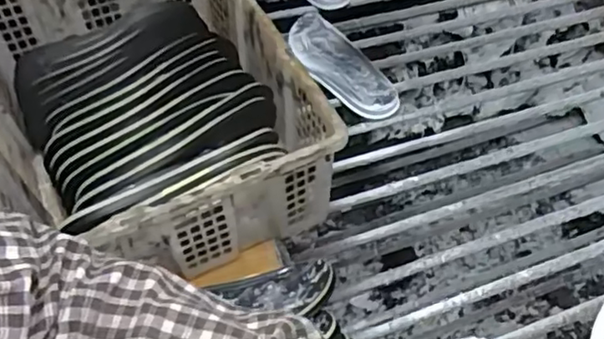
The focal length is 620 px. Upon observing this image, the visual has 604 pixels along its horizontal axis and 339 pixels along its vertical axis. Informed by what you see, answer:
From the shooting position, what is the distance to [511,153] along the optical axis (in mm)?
914

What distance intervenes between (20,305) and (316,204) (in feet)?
1.433

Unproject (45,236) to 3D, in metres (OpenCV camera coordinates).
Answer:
(-0.160, 0.042, 0.416)

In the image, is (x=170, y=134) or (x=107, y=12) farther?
(x=107, y=12)

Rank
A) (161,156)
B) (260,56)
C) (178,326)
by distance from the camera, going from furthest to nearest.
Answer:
(260,56) → (161,156) → (178,326)

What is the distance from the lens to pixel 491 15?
118.9 cm

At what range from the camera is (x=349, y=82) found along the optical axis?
3.267 feet

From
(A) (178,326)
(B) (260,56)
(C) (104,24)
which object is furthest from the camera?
(C) (104,24)

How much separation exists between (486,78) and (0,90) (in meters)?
0.932

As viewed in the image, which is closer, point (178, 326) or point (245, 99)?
point (178, 326)

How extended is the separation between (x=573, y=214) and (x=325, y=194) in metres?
0.367

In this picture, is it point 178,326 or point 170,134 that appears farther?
point 170,134

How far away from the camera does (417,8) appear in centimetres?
118.1

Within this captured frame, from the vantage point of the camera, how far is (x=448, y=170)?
904 millimetres

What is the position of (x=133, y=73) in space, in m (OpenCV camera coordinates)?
(-0.228, -0.132, 0.873)

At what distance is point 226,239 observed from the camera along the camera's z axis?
71.0 centimetres

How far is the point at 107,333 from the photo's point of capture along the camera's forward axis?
38.5cm

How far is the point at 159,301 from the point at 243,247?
0.374m

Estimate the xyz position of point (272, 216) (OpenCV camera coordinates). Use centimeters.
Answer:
(-3.2, 5.5, 74.2)

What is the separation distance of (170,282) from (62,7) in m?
0.655

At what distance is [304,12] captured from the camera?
1123mm

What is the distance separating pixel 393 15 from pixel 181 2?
416mm

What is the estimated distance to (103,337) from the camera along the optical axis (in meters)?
0.384
